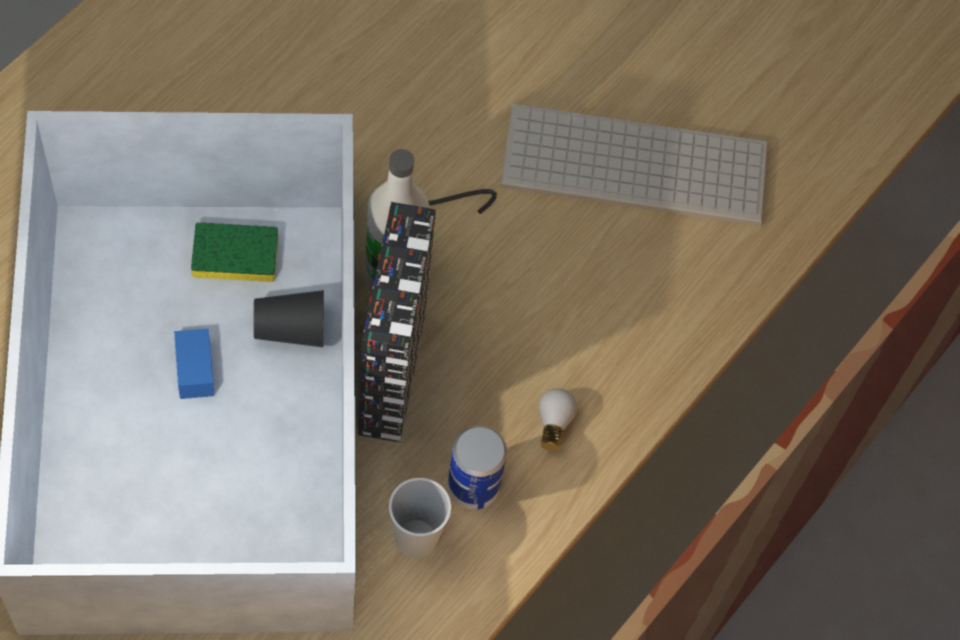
- distance camera to the block @ [194, 363]: 2.52 m.
- the box @ [395, 321] z distance from camera: 2.30 m.
- distance from the block @ [194, 363] to the box @ [395, 321]: 0.35 m.
- the cup @ [290, 318] range from camera: 2.53 m.
- pixel [60, 83] observed depth: 2.74 m.
- measured depth of pixel [321, 367]: 2.58 m.
- pixel [392, 507] z-depth: 2.40 m.
